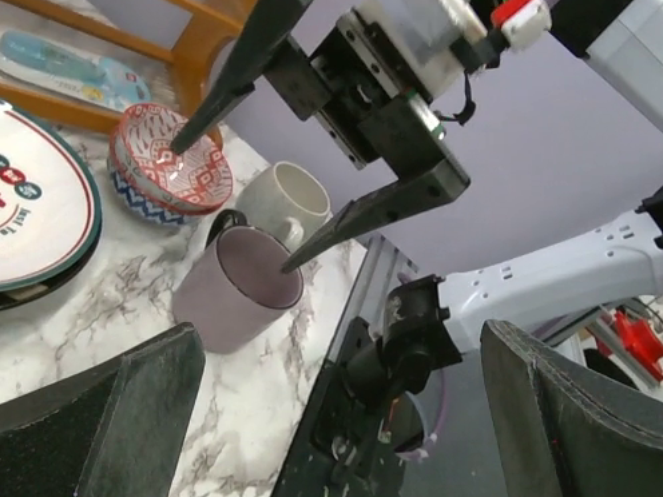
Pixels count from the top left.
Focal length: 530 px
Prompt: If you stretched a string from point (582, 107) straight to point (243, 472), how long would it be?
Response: 57.1 cm

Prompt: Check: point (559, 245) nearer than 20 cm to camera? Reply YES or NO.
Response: NO

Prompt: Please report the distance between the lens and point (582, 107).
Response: 64.2 cm

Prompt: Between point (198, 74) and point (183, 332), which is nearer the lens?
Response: point (183, 332)

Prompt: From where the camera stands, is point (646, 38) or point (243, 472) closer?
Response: point (646, 38)

